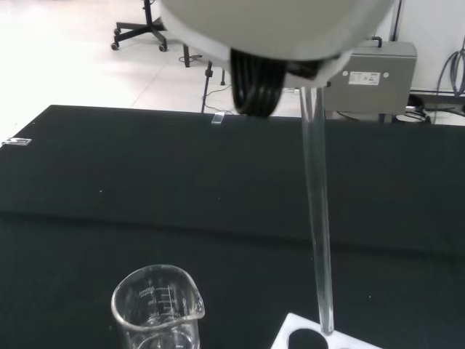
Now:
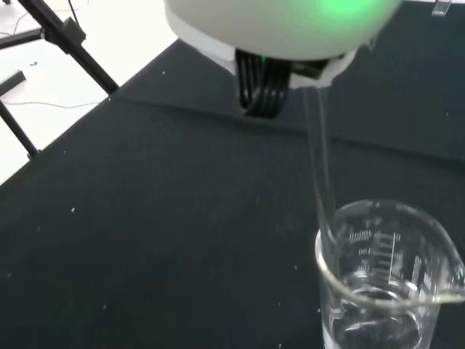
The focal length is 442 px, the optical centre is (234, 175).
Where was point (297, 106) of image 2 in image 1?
[111, 201]
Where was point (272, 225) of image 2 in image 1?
[92, 298]
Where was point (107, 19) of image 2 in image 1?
out of view
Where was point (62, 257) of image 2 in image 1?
out of view
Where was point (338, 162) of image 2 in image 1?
[144, 242]
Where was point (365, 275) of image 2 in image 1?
[154, 319]
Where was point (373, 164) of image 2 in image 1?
[169, 240]
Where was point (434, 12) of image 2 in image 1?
[211, 121]
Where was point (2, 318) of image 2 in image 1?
out of view
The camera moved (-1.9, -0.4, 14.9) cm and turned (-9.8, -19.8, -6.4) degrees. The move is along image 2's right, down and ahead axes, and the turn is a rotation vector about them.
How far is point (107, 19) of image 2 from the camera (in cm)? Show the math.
Match in image 1: out of view, so can't triangulate
Estimated depth ≈ 268.1 cm
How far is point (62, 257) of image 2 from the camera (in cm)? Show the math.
Match in image 1: out of view, so can't triangulate
Estimated depth ≈ 39.1 cm
